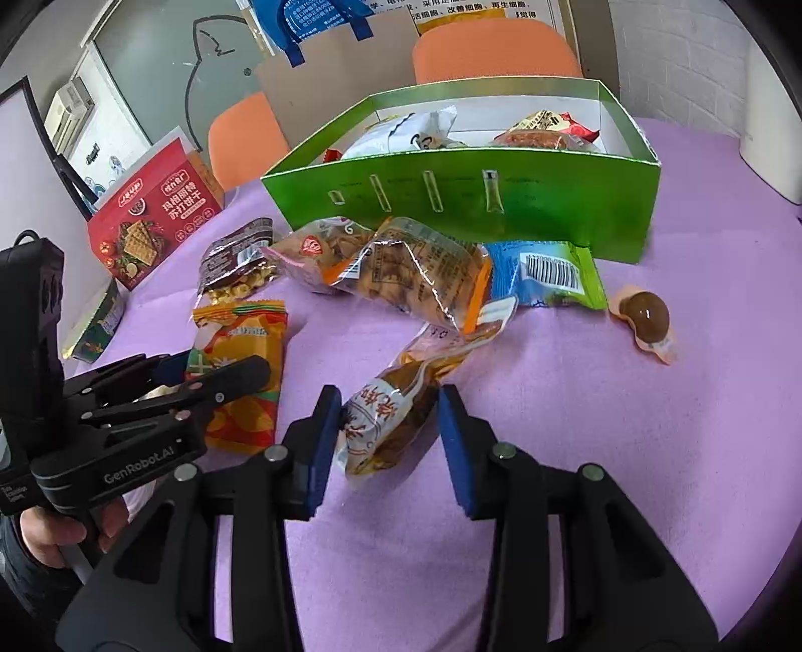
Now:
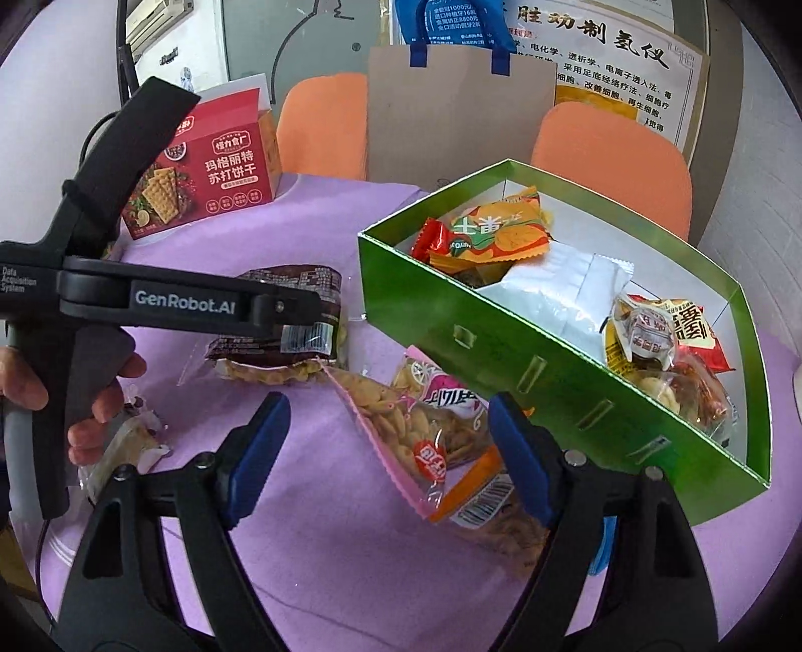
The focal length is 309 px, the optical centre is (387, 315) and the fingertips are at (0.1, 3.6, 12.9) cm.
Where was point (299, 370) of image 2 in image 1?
[256, 277]
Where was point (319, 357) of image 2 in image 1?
[265, 260]
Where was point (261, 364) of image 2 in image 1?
[230, 283]
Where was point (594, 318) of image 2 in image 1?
[405, 139]
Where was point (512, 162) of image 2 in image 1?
[374, 95]
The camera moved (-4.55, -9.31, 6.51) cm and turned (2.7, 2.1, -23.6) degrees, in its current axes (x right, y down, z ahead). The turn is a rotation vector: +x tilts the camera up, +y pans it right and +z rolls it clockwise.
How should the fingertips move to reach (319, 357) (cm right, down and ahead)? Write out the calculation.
Same point in image 1: (265, 260)
Lens distortion: too large to triangulate
Depth ≈ 16.2 cm
Right of the camera = (x − centre x) × depth ÷ focal length = (319 − 387) × 16.2 ÷ 309 = -3.6 cm
Down from the camera = (y − centre y) × depth ÷ focal length = (357 − 315) × 16.2 ÷ 309 = 2.2 cm
From the fingertips = (right, down, depth) − fingertips = (-3.6, 2.2, 16.2) − (0.1, 3.6, 12.9) = (-3.7, -1.4, 3.3) cm
Would the fingertips close on that exact spot? no
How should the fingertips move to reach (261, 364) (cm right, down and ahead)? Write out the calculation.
Same point in image 1: (230, 283)
Lens distortion: too large to triangulate
Depth ≈ 15.9 cm
Right of the camera ≈ -6.9 cm
Down from the camera ≈ 2.7 cm
From the fingertips = (right, down, depth) − fingertips = (-6.9, 2.7, 15.9) − (0.1, 3.6, 12.9) = (-7.0, -0.9, 3.0) cm
Would the fingertips close on that exact spot? no
